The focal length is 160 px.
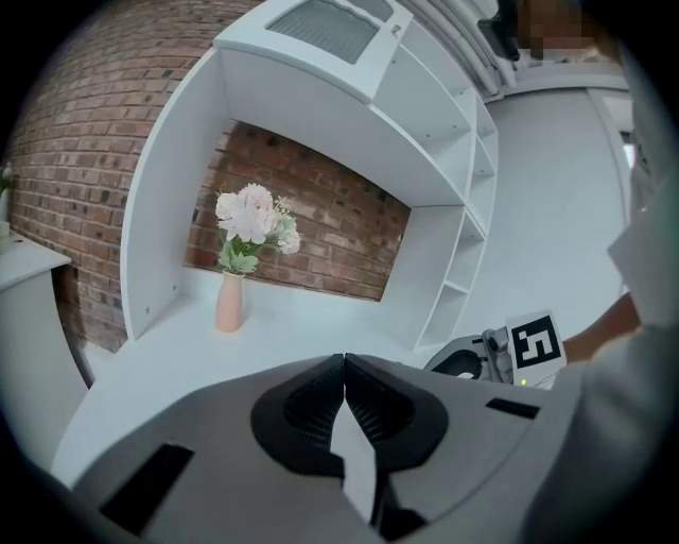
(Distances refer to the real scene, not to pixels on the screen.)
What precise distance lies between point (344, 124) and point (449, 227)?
424mm

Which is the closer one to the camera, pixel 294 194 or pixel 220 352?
pixel 220 352

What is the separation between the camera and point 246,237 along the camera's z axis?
20.9 centimetres

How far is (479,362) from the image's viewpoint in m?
0.169

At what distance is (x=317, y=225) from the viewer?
54.6cm

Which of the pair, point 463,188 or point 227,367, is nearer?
point 227,367

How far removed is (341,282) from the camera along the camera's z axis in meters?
0.651

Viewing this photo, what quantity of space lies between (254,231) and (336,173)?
0.445 meters

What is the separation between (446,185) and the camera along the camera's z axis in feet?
1.206

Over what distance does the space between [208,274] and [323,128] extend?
474mm

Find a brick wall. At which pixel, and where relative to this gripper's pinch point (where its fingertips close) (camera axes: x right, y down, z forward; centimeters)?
[308,202], offset (-12.3, -29.4, 39.9)

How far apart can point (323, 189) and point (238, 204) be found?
0.380m

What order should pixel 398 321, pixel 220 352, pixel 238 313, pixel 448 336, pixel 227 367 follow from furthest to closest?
pixel 448 336 → pixel 398 321 → pixel 238 313 → pixel 220 352 → pixel 227 367

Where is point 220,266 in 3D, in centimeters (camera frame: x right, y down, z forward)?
(-38.6, -2.5, 43.6)

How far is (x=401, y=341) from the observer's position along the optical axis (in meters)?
0.525

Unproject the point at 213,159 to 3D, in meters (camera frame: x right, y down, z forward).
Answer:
(-0.382, -0.339, 0.341)

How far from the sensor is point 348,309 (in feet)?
1.961

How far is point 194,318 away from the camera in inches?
11.01
